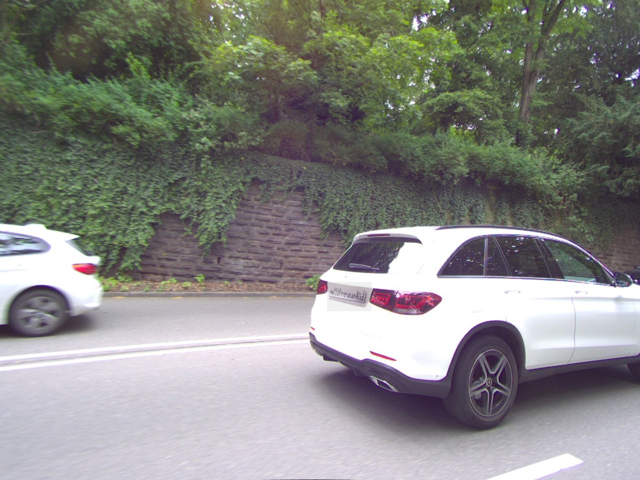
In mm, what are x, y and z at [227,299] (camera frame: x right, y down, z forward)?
(-2151, 1314, 9055)

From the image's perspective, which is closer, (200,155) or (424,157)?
(200,155)

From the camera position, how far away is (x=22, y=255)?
5257 millimetres

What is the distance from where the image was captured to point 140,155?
997 centimetres

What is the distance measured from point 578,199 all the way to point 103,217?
58.0ft

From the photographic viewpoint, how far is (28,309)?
16.9 ft

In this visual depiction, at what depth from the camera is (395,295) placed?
284cm

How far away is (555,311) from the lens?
3682 millimetres

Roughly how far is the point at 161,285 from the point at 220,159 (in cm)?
364

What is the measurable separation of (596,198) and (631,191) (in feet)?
8.71

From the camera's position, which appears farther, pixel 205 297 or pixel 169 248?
pixel 169 248

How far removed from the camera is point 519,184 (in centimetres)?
1555

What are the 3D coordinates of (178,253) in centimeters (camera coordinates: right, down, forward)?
(-379, 35, 1046)

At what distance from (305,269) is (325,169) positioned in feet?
31.2

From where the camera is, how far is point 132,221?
971 cm

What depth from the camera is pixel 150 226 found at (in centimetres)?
1000

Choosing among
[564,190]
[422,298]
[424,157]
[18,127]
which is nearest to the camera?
[422,298]

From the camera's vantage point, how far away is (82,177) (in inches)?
367

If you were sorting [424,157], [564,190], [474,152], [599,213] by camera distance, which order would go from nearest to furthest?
[424,157] < [474,152] < [564,190] < [599,213]

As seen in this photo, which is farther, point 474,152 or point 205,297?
point 474,152

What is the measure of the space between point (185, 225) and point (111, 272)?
4846mm

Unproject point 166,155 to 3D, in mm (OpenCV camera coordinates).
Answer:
(-4025, -2140, 10287)

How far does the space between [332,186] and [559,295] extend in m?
8.88
